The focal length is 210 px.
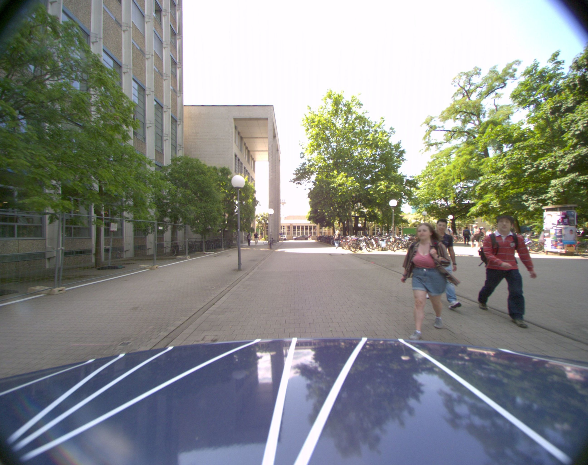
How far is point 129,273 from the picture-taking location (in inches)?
330

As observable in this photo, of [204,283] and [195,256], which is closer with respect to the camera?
[204,283]

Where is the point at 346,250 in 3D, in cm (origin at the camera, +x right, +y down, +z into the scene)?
(450, 133, 1799)

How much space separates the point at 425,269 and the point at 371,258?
9.51 meters

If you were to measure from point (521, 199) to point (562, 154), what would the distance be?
288cm

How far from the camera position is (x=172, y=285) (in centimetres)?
660

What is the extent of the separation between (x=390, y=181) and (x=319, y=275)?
22.1 m

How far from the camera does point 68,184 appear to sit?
5.21m

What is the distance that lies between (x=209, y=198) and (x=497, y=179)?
20.1 meters

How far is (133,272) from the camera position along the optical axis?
27.8ft

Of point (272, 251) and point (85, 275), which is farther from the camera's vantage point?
point (272, 251)

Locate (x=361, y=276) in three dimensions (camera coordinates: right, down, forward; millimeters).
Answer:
(2451, 1542, 7566)

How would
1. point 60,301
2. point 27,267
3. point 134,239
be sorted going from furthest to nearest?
point 134,239 → point 27,267 → point 60,301

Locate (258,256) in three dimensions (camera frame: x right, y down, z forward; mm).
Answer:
(-2584, 1544, 14721)

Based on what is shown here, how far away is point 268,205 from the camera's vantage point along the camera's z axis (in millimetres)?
27830

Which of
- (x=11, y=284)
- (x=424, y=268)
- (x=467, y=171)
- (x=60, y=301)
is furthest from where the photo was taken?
(x=467, y=171)

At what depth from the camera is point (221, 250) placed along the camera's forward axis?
1888 cm

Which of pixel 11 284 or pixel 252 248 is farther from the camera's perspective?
pixel 252 248

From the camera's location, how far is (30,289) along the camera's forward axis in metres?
5.92

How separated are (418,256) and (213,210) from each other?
44.3 feet

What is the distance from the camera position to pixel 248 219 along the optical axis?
76.4 ft

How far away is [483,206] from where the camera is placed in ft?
54.4

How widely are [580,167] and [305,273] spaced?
15738 millimetres
